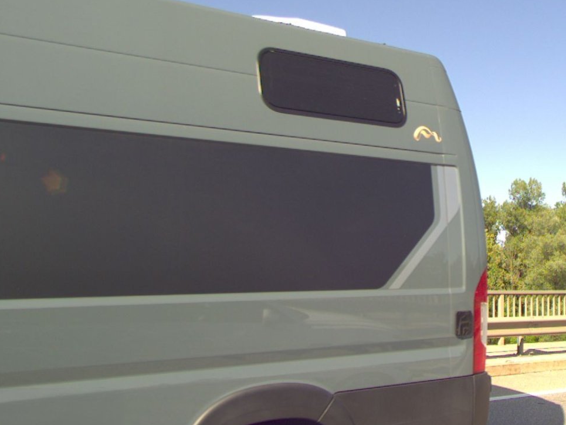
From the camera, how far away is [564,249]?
176 ft

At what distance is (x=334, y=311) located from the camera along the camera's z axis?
9.21 ft

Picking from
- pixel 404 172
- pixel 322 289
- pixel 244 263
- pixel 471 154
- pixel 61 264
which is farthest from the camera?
pixel 471 154

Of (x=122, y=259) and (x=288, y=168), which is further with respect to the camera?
(x=288, y=168)

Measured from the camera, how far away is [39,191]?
2443 millimetres

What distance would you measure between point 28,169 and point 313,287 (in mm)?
1264

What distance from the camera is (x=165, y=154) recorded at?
105 inches

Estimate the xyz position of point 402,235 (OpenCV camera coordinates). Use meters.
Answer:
(0.62, 0.11, 2.96)

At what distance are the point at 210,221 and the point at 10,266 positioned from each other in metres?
0.76

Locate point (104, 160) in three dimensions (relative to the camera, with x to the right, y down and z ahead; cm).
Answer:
(-71, -19, 253)

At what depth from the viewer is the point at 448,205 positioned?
3.27 meters

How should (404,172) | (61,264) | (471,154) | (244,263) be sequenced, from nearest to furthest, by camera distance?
(61,264)
(244,263)
(404,172)
(471,154)

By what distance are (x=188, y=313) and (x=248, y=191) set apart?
59 centimetres

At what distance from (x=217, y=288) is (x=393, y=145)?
3.90ft

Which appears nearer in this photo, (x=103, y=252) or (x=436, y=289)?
(x=103, y=252)

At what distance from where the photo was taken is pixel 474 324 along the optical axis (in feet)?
10.3

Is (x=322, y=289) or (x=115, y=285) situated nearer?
(x=115, y=285)

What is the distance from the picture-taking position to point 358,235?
114 inches

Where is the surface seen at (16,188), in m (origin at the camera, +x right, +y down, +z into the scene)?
(-1.00, -0.08, 2.41)

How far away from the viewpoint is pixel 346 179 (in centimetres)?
288

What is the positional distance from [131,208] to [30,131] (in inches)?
18.0

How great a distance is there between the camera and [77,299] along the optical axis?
244 cm

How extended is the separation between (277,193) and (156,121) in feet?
1.98
